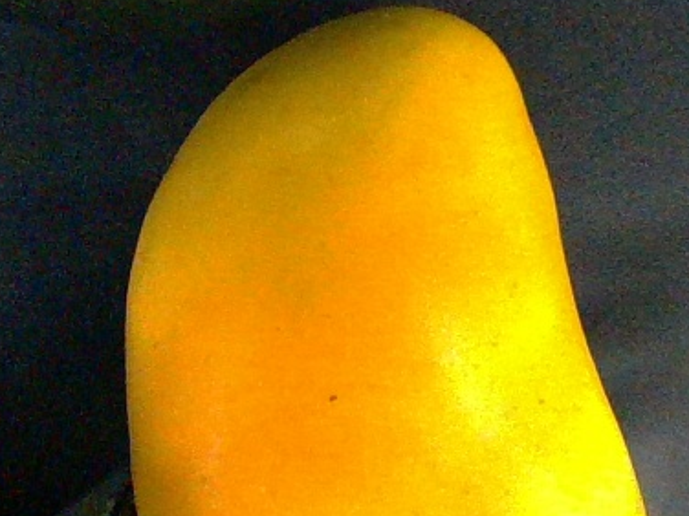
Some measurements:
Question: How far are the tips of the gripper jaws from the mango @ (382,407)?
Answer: 0.033m

